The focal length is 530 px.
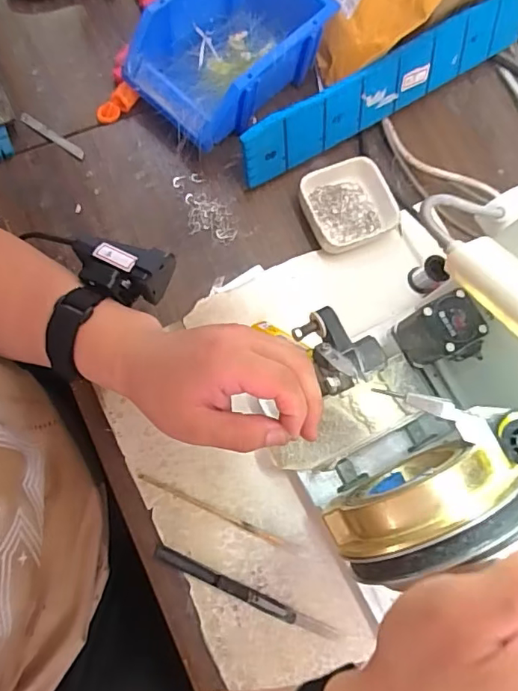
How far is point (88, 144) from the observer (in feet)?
1.748

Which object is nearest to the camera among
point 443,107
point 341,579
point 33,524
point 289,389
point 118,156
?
point 289,389

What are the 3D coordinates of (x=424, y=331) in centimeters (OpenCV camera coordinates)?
(12.8, -1.1, 42.7)

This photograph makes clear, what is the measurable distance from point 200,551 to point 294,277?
265 mm

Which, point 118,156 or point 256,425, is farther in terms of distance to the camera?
point 118,156

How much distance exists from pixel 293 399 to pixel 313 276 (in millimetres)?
230

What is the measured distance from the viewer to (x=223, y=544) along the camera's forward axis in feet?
1.497

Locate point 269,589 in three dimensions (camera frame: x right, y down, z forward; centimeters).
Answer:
(0.8, 20.8, 45.3)

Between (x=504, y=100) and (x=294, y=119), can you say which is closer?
(x=294, y=119)

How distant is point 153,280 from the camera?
1.310ft

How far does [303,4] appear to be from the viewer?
1.820 feet

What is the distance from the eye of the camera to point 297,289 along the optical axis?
521 millimetres

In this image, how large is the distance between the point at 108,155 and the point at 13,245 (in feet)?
0.555

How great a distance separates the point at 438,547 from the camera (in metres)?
0.282

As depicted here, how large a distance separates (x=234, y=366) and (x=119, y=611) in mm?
379

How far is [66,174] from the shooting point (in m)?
0.519

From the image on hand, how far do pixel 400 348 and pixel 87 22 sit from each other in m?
0.486

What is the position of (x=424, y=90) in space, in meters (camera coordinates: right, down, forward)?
(0.178, -0.277, 0.594)

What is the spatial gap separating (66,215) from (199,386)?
0.284 meters

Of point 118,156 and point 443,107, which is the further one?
point 443,107

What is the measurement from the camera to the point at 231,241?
0.531 meters

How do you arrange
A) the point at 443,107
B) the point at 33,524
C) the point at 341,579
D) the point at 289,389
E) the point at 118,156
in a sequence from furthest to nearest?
the point at 443,107
the point at 118,156
the point at 341,579
the point at 33,524
the point at 289,389

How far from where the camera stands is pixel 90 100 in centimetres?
54.5
